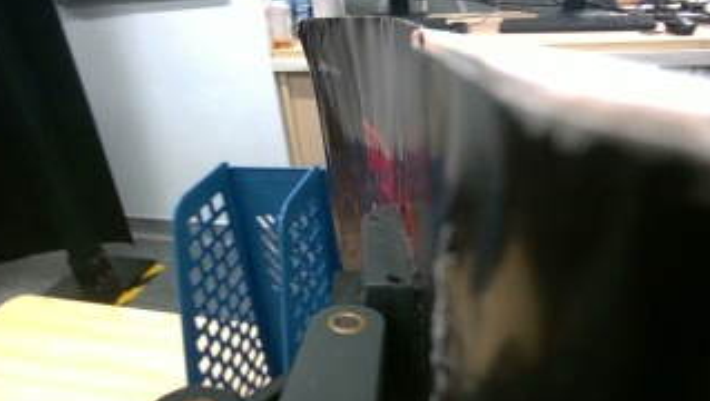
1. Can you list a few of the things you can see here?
Plastic holder, gripper, keyboard, dark curtain, desk
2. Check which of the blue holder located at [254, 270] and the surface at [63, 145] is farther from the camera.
surface at [63, 145]
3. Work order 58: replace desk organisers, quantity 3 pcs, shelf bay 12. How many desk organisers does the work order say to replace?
3 pcs
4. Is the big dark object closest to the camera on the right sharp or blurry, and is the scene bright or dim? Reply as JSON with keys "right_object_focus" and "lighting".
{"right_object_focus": "blurry", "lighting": "bright"}
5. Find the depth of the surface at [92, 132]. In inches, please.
61.2
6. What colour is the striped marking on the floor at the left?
The marking on the floor is yellow and black.
